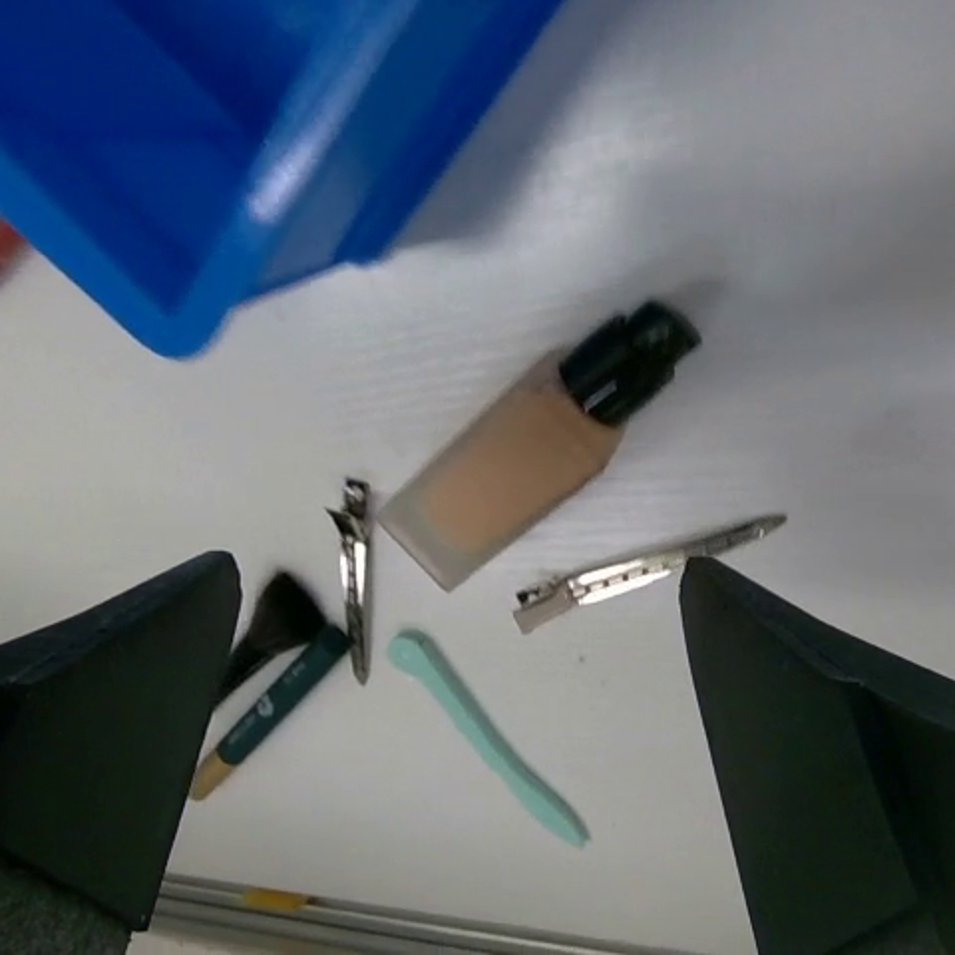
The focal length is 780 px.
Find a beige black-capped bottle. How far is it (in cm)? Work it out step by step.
Pixel: (510, 468)
Endpoints: (414, 558), (681, 314)
Apparent size = √((681 - 414)² + (558 - 314)²) = 362 px
Actual size ≈ 9.9 cm
Distance from the camera = focal length × actual size / apparent size = 780 × 9.9 / 362 = 21.3 cm
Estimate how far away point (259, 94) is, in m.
0.21
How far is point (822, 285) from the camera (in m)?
0.19
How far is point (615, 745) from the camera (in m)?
0.27
